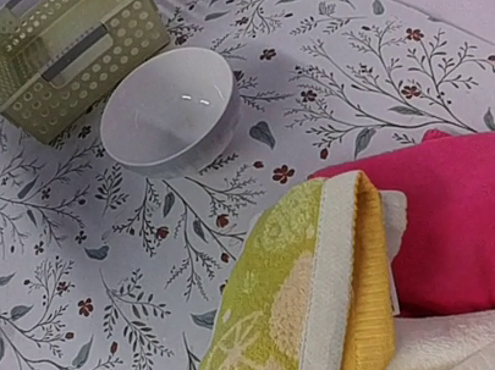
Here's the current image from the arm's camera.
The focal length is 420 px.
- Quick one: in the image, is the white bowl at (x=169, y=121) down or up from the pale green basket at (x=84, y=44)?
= down
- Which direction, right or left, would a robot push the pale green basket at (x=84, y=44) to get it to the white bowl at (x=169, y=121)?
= right
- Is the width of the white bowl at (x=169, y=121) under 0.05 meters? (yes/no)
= no
